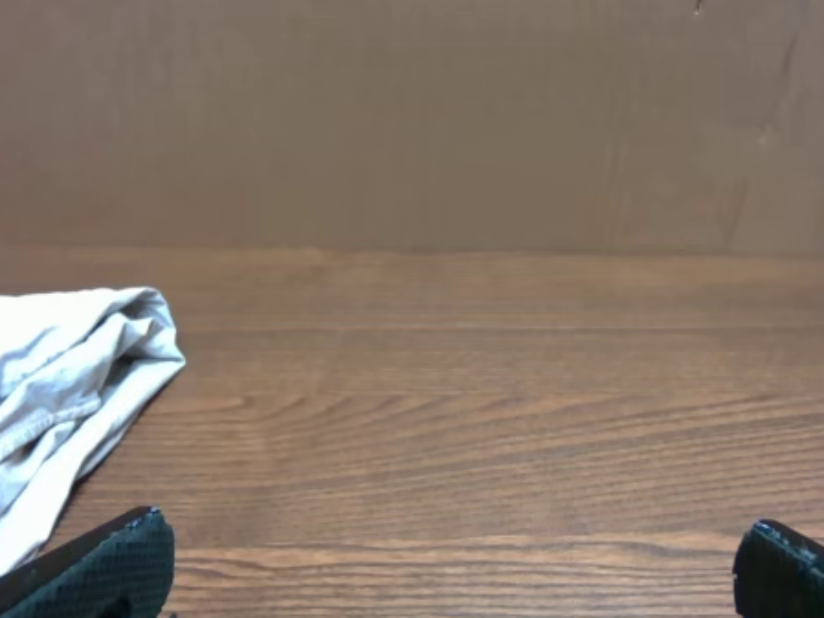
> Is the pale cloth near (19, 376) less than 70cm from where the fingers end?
yes
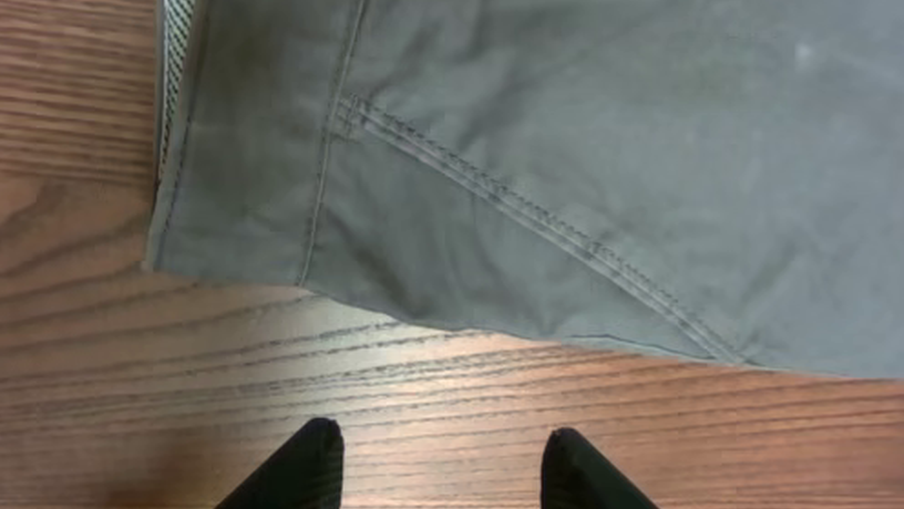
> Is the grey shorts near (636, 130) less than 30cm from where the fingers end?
yes
